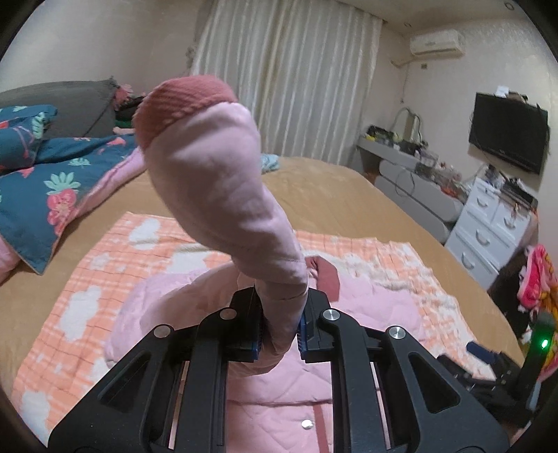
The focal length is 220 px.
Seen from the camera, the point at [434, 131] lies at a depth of 5.6 ft.
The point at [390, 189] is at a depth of 6.3 ft.
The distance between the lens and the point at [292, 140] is 8.3 ft.
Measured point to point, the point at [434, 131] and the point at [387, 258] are 6.8 ft apart.
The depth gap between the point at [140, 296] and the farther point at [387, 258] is 0.9 ft.
